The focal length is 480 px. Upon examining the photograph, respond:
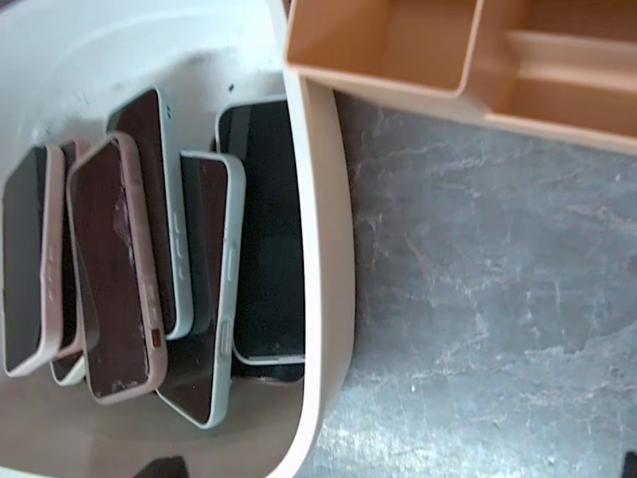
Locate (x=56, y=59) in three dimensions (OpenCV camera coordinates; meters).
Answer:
(-0.192, -0.127, 0.396)

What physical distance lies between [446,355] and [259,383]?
12.3 centimetres

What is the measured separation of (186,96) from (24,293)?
0.588ft

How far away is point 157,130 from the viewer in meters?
0.33

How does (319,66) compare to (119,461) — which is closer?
(319,66)

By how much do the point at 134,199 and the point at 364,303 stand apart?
16.1 cm

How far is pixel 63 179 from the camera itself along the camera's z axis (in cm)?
40.3

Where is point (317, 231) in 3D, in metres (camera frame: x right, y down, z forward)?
(0.001, -0.003, 0.221)

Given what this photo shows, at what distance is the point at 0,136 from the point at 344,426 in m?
0.38

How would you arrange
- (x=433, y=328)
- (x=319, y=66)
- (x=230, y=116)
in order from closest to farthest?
1. (x=319, y=66)
2. (x=433, y=328)
3. (x=230, y=116)

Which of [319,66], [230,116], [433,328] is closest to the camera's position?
[319,66]

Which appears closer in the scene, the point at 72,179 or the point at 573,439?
the point at 573,439

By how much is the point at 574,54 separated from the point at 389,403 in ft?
0.68

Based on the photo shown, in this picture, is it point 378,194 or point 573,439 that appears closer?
point 573,439

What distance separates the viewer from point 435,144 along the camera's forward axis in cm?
27.0

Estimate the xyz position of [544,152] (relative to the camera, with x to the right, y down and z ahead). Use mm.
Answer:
(120, -43, 237)

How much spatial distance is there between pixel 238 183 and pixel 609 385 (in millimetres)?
226

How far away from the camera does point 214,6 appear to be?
0.33 meters

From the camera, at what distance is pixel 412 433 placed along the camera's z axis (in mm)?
284

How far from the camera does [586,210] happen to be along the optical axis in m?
0.23

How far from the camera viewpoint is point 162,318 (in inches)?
12.59

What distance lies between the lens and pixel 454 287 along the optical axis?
268mm

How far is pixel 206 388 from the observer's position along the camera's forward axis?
30.5cm
